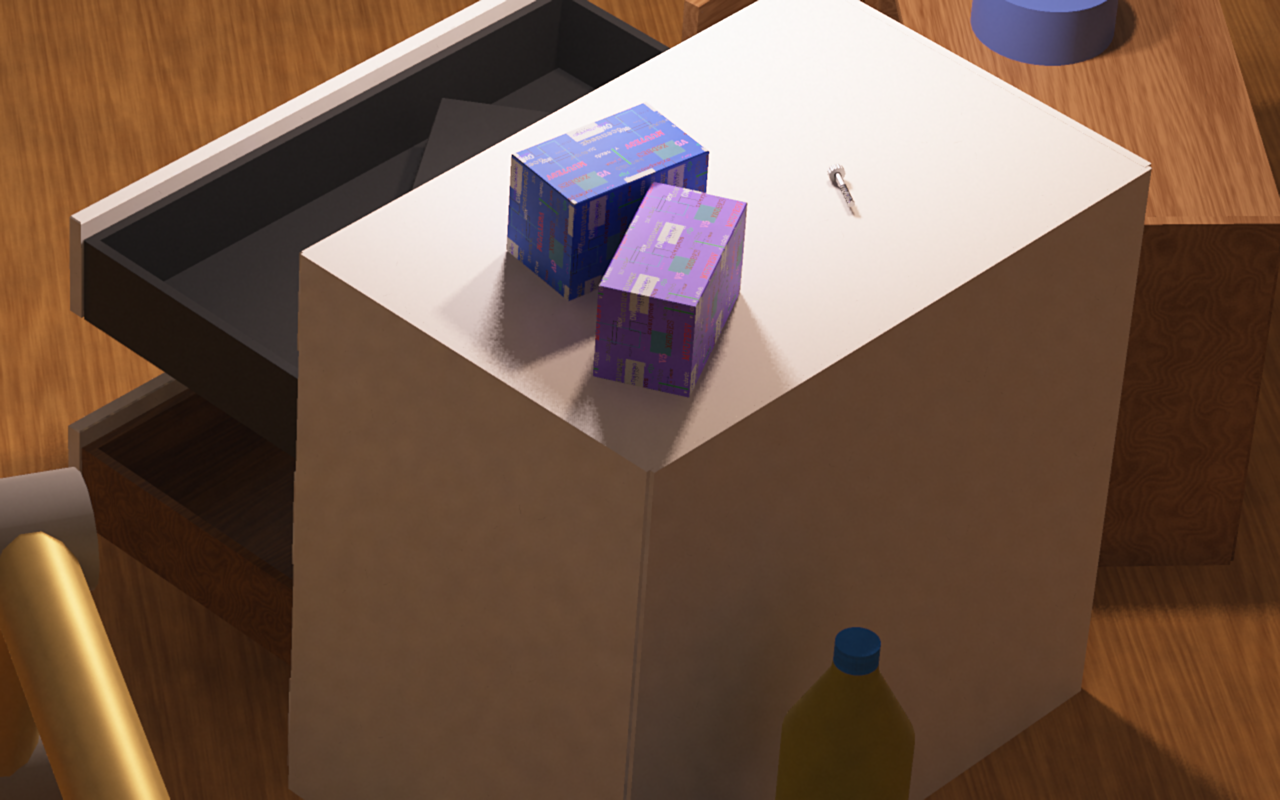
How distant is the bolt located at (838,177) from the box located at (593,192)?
22 centimetres
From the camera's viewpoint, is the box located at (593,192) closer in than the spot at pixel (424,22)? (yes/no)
yes
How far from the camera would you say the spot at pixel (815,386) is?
363 centimetres
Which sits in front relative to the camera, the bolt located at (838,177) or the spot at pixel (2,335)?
the bolt located at (838,177)
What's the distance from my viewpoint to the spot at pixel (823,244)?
373 centimetres
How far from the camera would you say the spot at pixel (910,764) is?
370 centimetres
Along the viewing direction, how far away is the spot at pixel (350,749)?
390 centimetres
